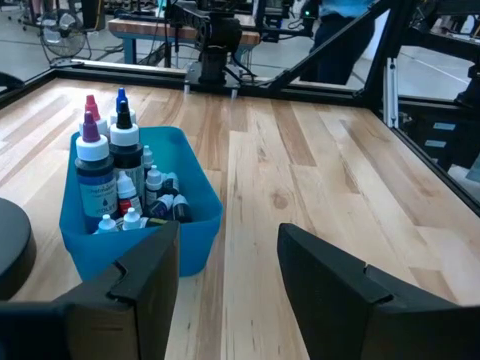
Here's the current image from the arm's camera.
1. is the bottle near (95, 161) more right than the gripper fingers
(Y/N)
N
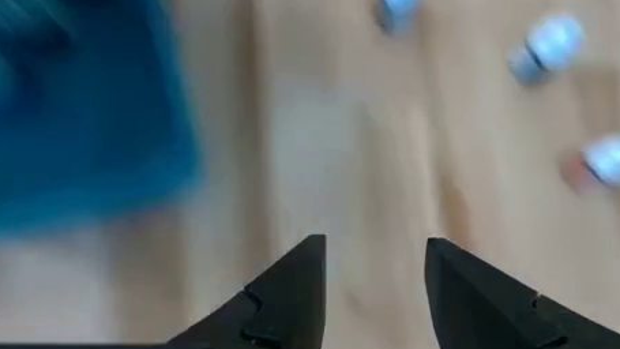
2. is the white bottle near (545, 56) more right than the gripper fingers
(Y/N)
Y
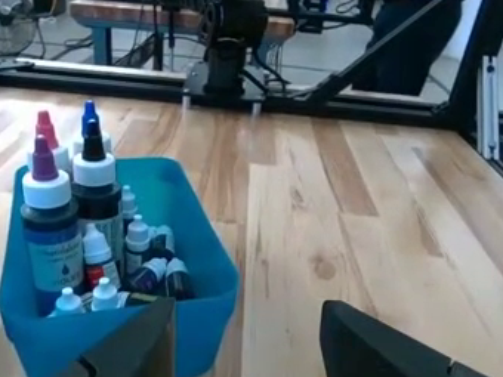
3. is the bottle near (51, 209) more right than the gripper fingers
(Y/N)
N
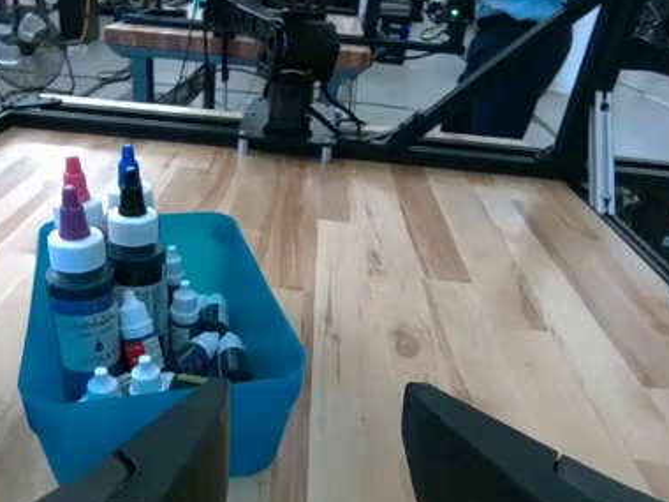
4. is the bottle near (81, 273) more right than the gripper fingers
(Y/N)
N
